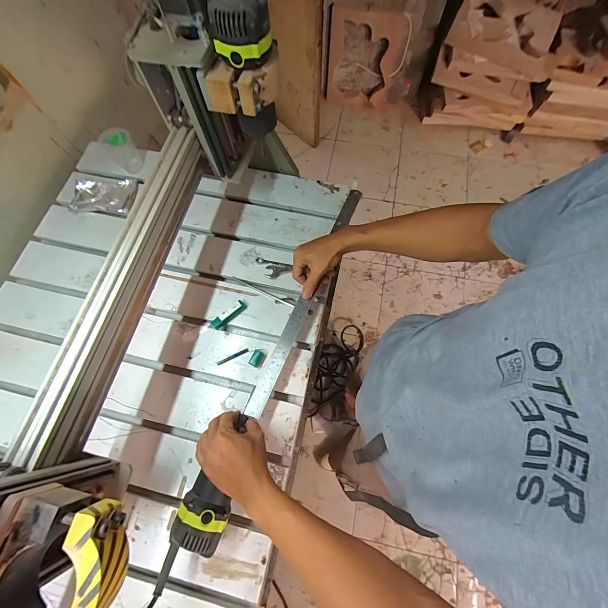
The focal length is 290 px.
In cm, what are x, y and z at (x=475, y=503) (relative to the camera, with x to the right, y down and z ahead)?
(13.5, 15.6, 22.8)

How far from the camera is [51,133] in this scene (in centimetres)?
84.1

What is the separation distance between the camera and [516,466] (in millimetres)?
210

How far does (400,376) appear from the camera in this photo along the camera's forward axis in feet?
1.369

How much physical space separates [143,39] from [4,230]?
0.760 metres

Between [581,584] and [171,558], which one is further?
[171,558]

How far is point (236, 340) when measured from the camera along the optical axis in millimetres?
587

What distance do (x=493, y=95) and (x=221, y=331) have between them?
1831 mm

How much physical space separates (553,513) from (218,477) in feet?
1.265

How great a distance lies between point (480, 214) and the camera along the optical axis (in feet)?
1.307

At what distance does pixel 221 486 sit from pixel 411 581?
0.263 m

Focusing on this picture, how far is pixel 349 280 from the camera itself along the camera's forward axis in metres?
1.483

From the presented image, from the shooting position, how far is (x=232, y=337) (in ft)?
1.929

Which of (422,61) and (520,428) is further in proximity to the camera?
(422,61)

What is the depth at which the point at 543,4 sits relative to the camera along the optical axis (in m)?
1.421

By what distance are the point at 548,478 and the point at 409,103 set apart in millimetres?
2244

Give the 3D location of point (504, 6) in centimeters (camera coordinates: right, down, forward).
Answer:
(97.5, -144.7, 141.8)

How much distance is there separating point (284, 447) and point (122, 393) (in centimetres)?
32.6

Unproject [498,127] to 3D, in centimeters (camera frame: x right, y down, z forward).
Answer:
(110.2, -99.9, 164.9)

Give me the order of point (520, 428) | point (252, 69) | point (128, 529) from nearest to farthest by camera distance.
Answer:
point (520, 428), point (252, 69), point (128, 529)

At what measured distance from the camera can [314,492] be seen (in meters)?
1.172

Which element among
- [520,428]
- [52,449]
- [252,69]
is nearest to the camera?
[520,428]

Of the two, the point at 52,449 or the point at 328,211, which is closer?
the point at 52,449
